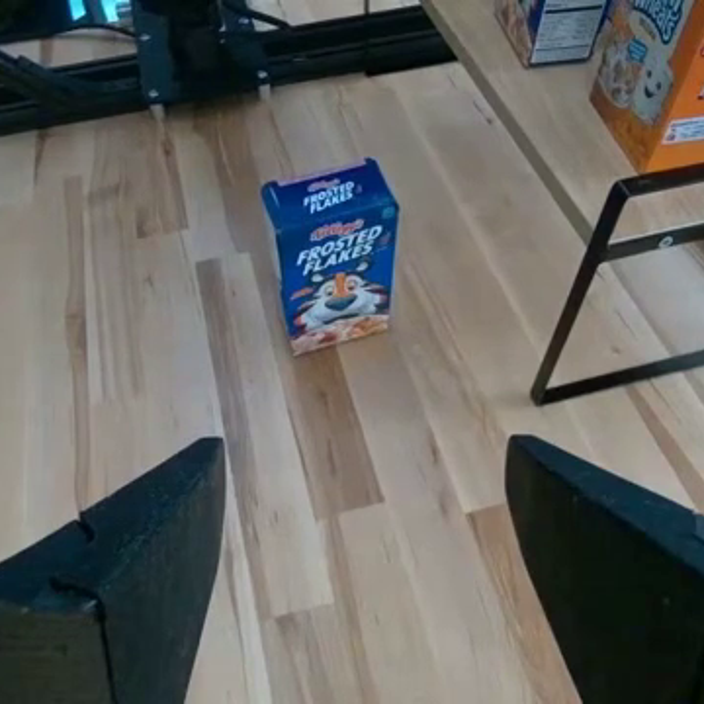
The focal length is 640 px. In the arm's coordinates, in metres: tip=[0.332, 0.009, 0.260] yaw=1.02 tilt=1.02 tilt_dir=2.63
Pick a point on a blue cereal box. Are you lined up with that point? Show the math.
Blue cereal box: at (333, 206)
Going straight down, the gripper lands: below the picture
Error right in the picture ≈ -0.007 m
Error up in the picture ≈ 0.234 m
Picture right, in the arm's axes = (cos(yaw), sin(yaw)) = (cos(1.02), sin(1.02)) = (0.523, 0.852)
Picture up, in the arm's axes = (-sin(yaw), cos(yaw)) = (-0.852, 0.523)
Move = error right * picture right + error up * picture up = -0.007 * (0.523, 0.852) + 0.234 * (-0.852, 0.523) = (-0.203, 0.116) m
Target = tip + move = (0.332, 0.009) + (-0.203, 0.116) = (0.129, 0.125) m
Length of the move = sqrt((-0.203)^2 + 0.116^2) = 0.234 m
Lined up (within 0.02 m)? 0.234 >= 0.02, so no
